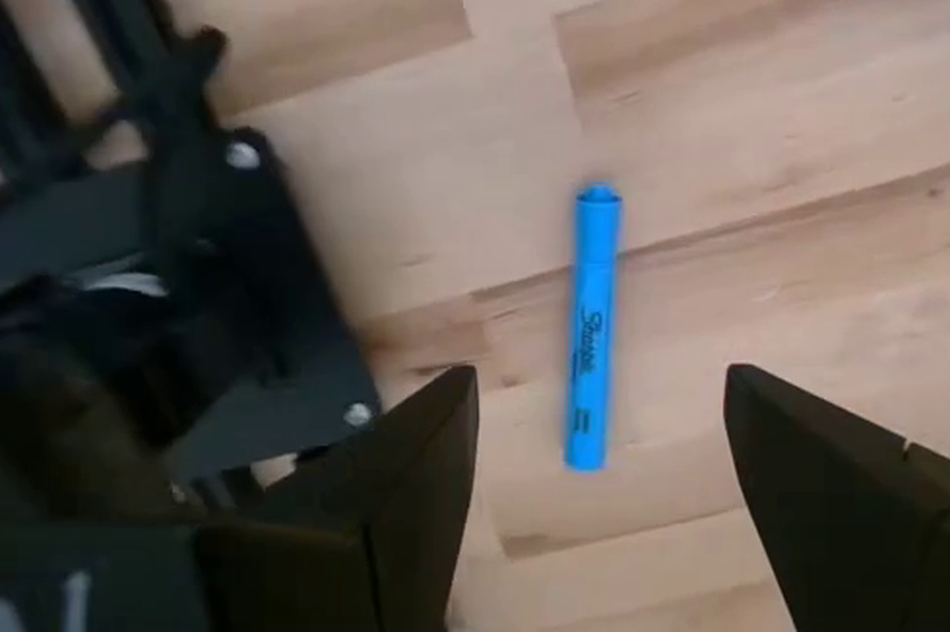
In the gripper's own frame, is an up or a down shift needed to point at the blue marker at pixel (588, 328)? down
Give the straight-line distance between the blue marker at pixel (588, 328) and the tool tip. 14.5cm
